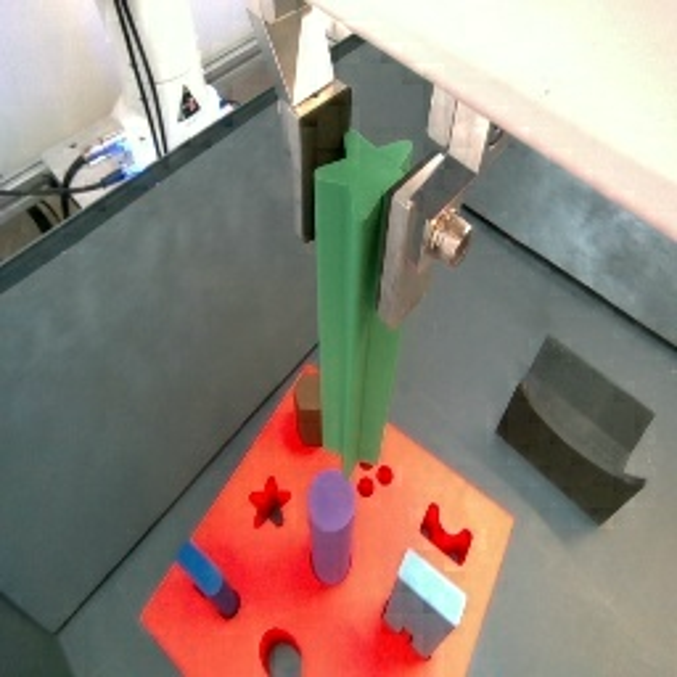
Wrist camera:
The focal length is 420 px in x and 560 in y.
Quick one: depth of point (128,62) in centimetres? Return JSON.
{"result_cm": 52.2}
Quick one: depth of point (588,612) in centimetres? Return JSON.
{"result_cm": 37.7}
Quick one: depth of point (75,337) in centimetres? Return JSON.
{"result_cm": 37.4}
